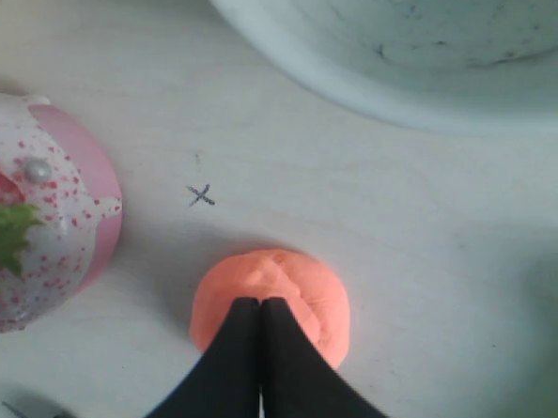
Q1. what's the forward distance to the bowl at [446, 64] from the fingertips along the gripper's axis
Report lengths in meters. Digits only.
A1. 0.022

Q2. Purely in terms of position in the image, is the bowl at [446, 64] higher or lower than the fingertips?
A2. higher

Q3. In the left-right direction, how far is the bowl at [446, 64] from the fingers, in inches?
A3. right: 1.9

